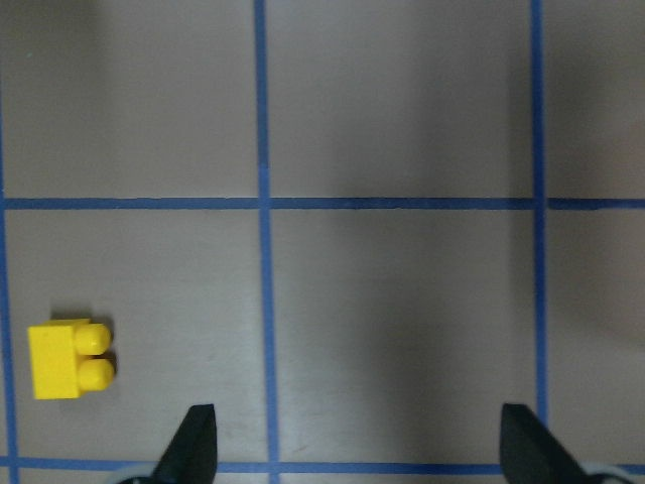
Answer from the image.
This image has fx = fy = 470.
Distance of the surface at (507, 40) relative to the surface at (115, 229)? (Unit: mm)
382 millimeters
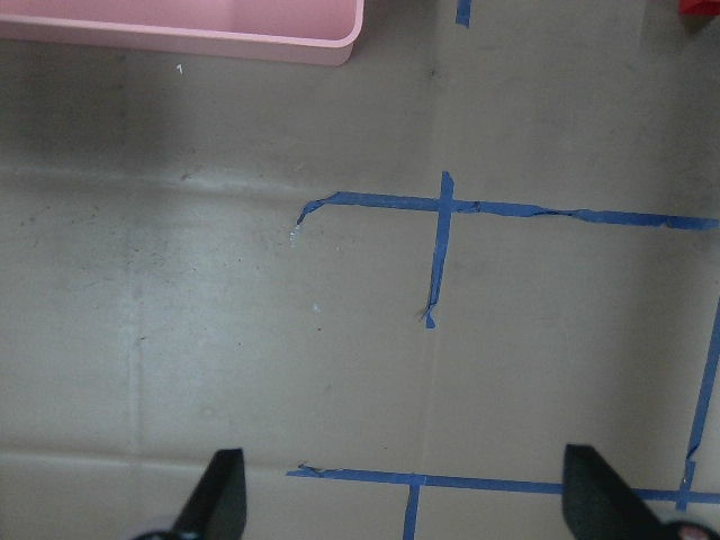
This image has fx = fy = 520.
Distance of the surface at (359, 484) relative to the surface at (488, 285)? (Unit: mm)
210 millimeters
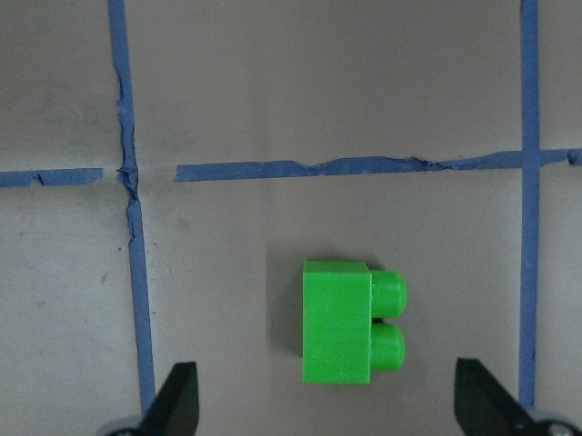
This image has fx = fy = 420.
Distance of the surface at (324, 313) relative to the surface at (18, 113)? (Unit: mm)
222 millimeters
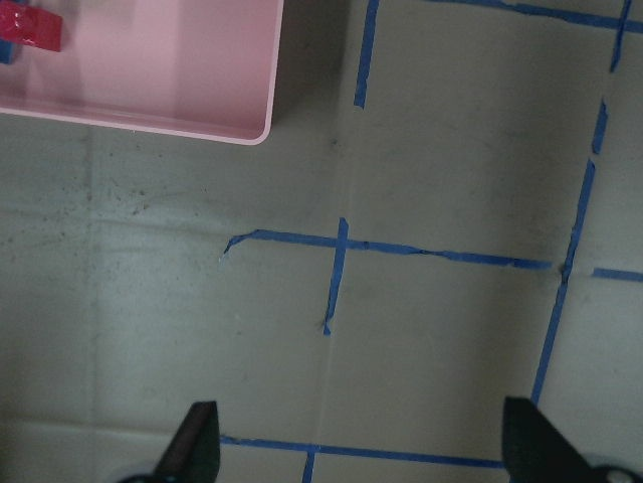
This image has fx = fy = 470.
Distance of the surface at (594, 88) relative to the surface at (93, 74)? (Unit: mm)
475 millimeters
